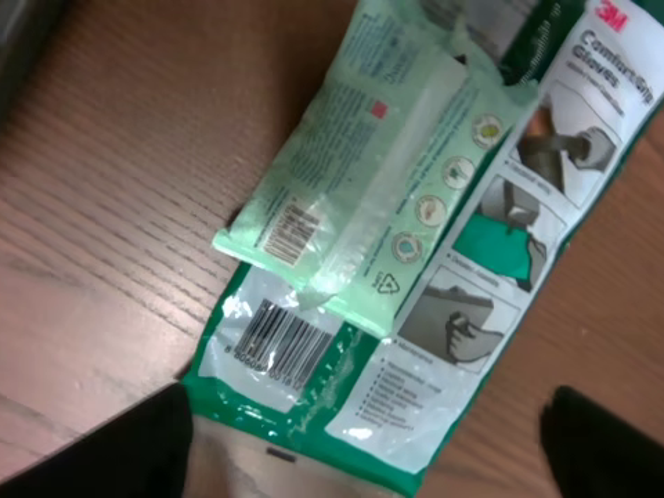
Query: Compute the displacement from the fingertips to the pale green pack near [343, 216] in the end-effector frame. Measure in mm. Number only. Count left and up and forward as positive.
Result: (7, 7, 91)
